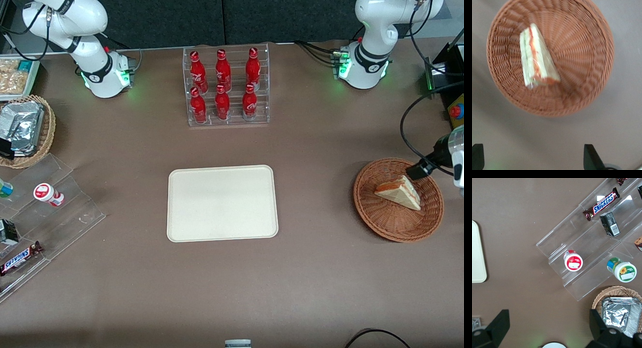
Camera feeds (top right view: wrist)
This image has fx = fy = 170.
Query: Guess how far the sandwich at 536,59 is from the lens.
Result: ~34.7 cm
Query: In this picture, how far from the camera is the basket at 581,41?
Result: ~41.0 cm
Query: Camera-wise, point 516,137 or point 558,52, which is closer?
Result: point 558,52
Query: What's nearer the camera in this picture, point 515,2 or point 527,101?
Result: point 515,2
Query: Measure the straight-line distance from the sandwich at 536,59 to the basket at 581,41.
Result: ~12.8 cm
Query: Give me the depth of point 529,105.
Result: ~43.9 cm
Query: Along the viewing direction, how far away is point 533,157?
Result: ~54.4 cm
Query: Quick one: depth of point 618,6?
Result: ~39.3 cm
